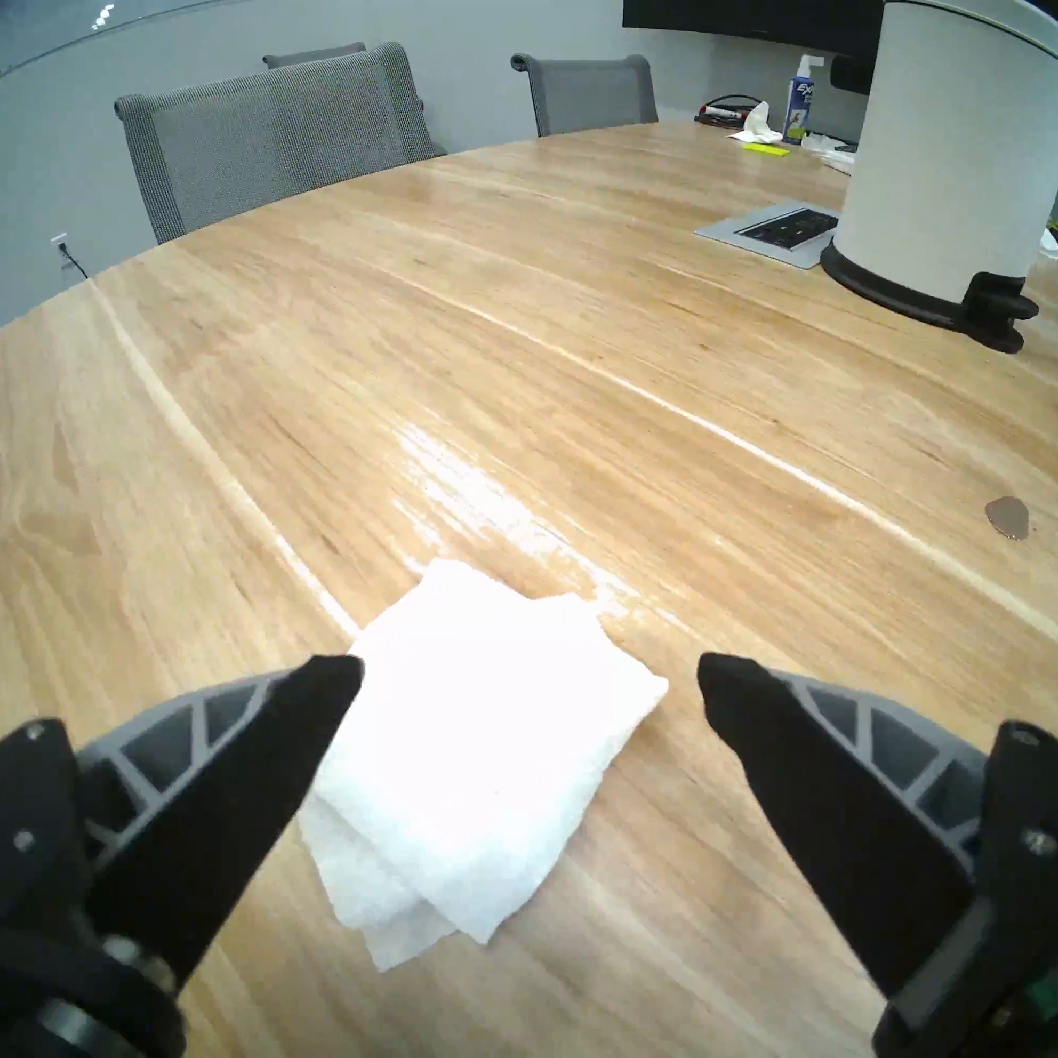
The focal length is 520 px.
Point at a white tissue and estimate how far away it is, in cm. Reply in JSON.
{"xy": [491, 714], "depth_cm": 15.6}
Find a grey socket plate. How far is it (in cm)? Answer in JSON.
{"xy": [729, 229], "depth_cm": 49.1}
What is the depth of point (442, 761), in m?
0.147
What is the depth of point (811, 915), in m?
0.123
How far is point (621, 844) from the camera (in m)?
0.139
